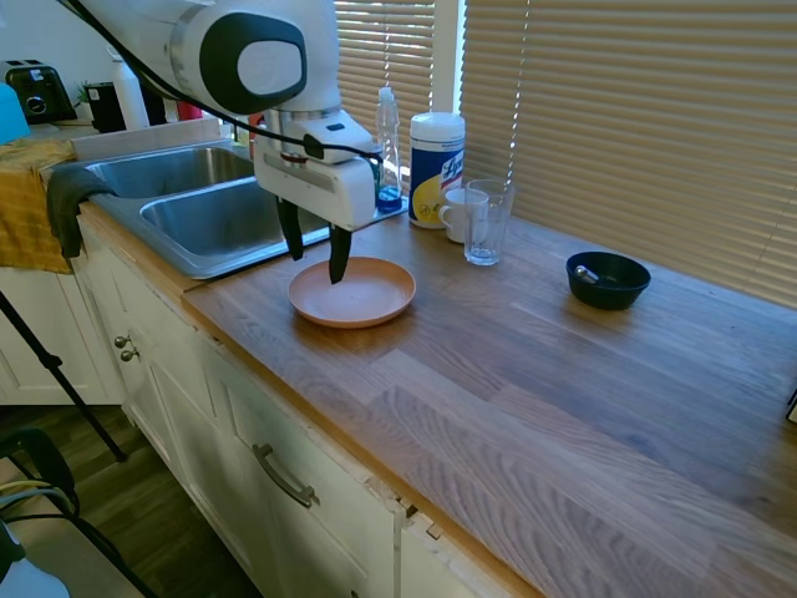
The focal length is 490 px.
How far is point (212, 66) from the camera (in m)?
0.42
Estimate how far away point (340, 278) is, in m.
0.64
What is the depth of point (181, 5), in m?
0.45
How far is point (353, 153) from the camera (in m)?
0.52
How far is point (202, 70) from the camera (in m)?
0.42
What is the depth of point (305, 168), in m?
0.58
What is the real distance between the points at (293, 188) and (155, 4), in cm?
22.5
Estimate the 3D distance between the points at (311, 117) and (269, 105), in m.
0.07
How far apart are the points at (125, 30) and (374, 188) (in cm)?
27.6
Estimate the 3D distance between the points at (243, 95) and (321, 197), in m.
0.15
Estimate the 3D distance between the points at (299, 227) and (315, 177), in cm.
11.8
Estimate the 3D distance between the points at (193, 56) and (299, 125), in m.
0.12
